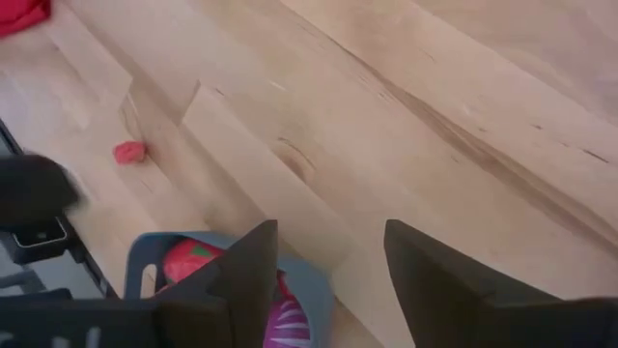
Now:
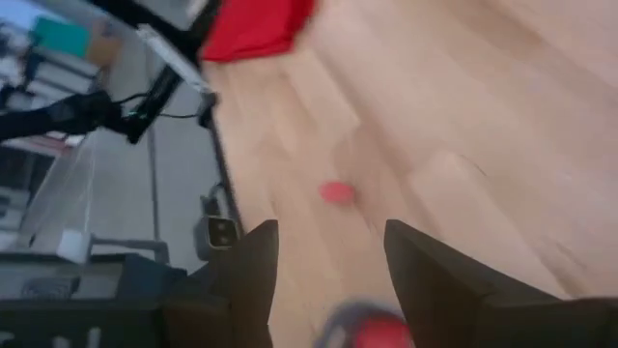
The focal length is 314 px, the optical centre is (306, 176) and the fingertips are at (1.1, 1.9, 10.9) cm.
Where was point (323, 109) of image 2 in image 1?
[100, 74]
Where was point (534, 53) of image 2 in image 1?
out of view
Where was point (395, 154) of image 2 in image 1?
[167, 102]
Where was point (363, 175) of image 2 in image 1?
[150, 128]
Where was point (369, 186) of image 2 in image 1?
[157, 137]
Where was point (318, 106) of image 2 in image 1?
[95, 73]
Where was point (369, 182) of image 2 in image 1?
[156, 133]
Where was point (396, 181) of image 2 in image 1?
[175, 127]
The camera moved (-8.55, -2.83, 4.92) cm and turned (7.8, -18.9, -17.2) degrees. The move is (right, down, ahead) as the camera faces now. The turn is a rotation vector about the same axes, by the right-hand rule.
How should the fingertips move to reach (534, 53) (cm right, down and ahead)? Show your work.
Same point in image 1: out of view, so can't triangulate
Estimated depth ≈ 21.8 cm
Right of the camera ≈ 16.1 cm
Down from the camera ≈ -8.6 cm
From the fingertips = (right, down, depth) − fingertips = (16.1, -8.6, 21.8) − (1.1, 1.9, 10.9) = (15.0, -10.5, 10.9) cm
Between the fingers? no
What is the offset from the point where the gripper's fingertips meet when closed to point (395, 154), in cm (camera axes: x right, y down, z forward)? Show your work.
Same point in image 1: (167, 102)
Lens distortion: small
Corrected for the turn = (167, 102) rotated by (-7.8, 18.9, 17.2) degrees = (298, 130)
Shift in x = 298 − 395 = -97 px
Pixels from centre = 298 − 306 = -8 px
Depth = (focal length × move right − pixels from centre × move ahead) / shift = (314 × (-8.55) − (-8) × 4.92) / (-97) = (-2684.7 − (-39.36)) / (-97) = -2645.34 / (-97) = 27.3 cm
Right of the camera = (x − centre x) × depth / focal length = (395 − 306) × 27.3 / 314 = 7.7 cm
Down from the camera = (y − centre y) × depth / focal length = (154 − 176) × 27.3 / 314 = -1.9 cm
From the fingertips = (right, down, depth) − fingertips = (7.7, -1.9, 27.3) − (1.1, 1.9, 10.9) = (6.6, -3.8, 16.4) cm
Between the fingers? no
